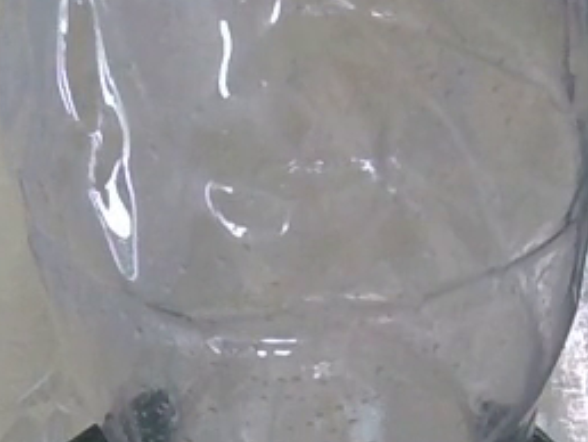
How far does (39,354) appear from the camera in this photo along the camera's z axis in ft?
1.28

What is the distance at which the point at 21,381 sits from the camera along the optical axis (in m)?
0.39

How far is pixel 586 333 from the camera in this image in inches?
14.13

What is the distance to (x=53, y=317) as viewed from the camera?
0.40 metres

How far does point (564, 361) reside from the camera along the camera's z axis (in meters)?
0.35

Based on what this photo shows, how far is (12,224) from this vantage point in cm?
41.9

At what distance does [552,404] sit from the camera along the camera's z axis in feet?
1.14
